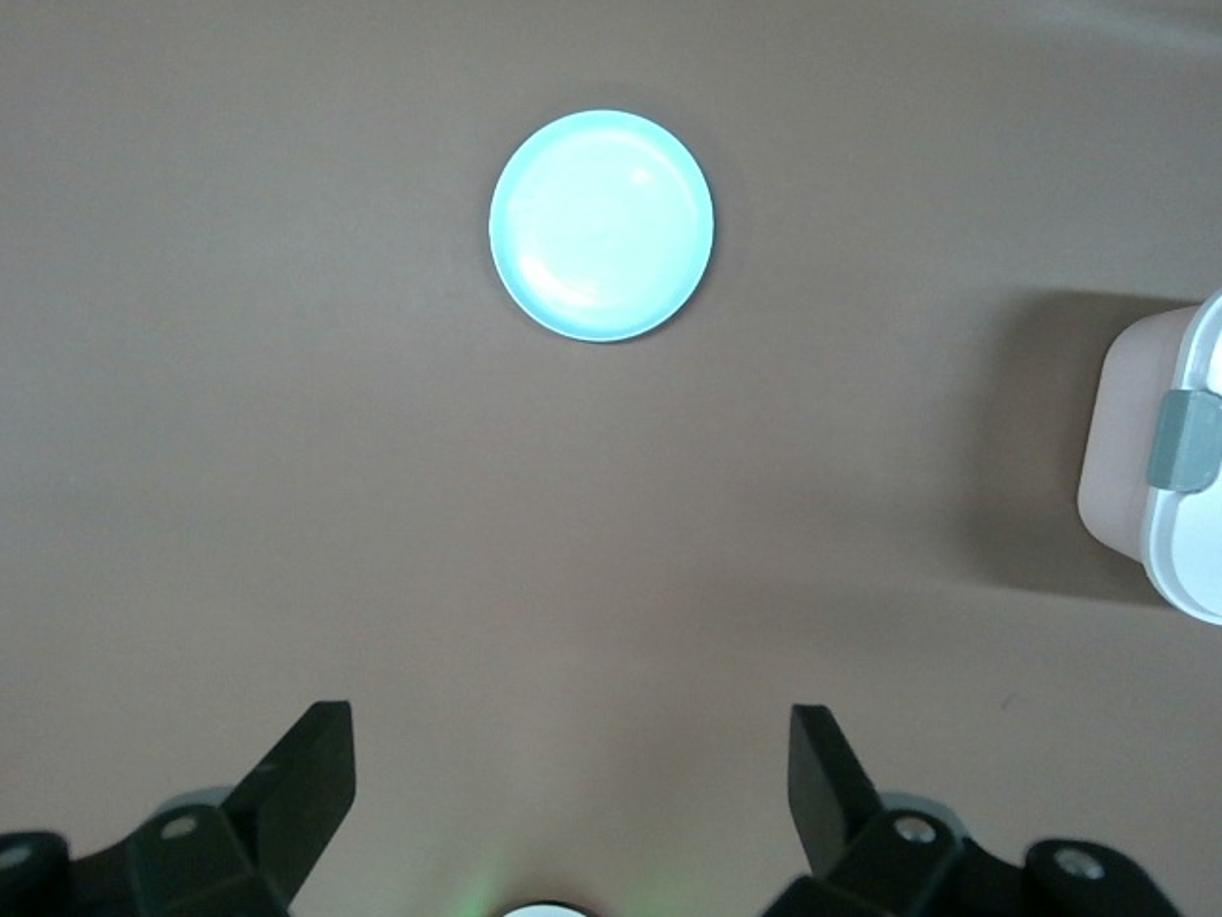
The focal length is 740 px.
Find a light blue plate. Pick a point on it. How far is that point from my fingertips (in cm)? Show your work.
Where the fingertips would meet: at (570, 746), depth ≈ 16.4 cm
Light blue plate: at (600, 224), depth ≈ 61.8 cm
Ahead = object depth − fingertip depth = 61.8 − 16.4 = 45.4 cm
Right of the fingertips ≈ -0.3 cm
Down from the fingertips ≈ -26.4 cm
Total distance = √(ahead² + right² + down²) = √(45.4² + (-0.3)² + (-26.4)²) = 52.5 cm
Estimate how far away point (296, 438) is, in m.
0.665
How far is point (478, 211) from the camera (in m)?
0.629
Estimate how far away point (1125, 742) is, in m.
0.655
